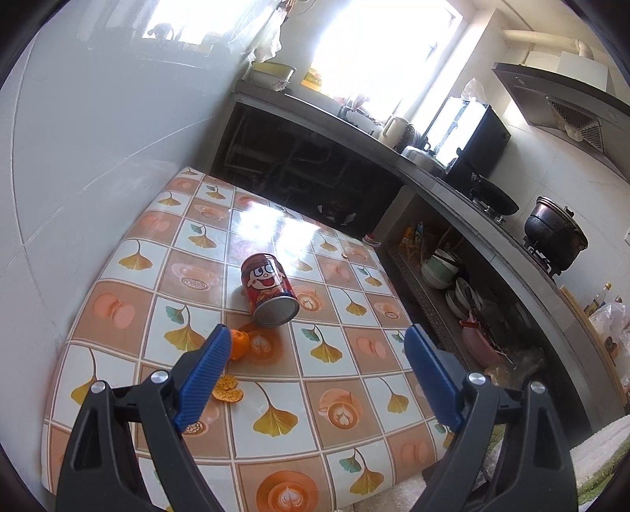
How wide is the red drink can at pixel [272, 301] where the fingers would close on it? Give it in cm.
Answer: 6 cm
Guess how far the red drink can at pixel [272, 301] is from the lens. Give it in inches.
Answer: 11 in
